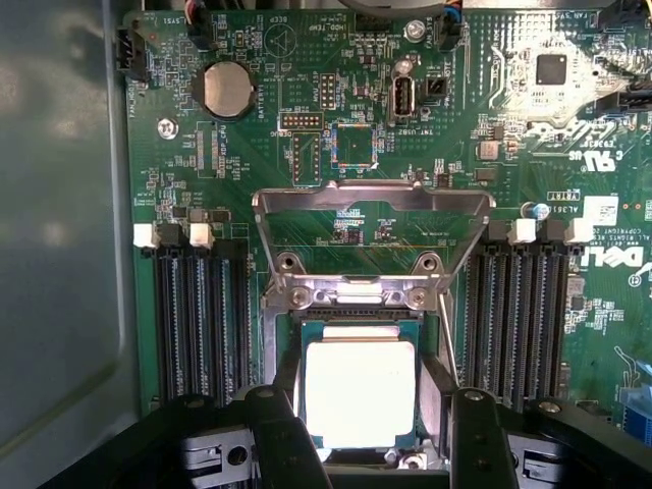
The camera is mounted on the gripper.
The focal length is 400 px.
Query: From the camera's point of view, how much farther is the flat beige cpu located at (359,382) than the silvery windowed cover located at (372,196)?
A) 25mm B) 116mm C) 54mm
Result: C
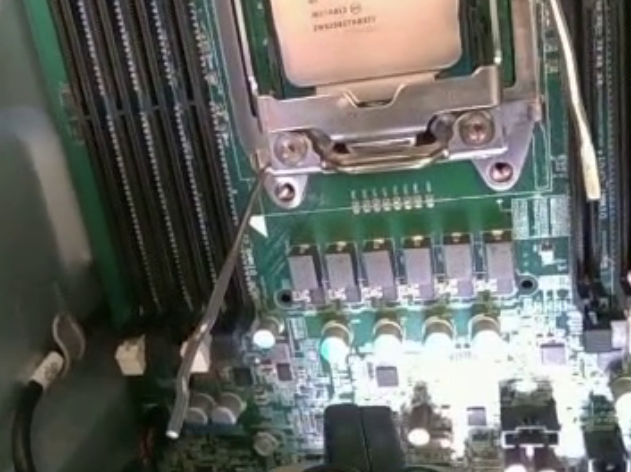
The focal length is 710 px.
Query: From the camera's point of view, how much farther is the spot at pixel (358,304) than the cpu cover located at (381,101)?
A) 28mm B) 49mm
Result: A
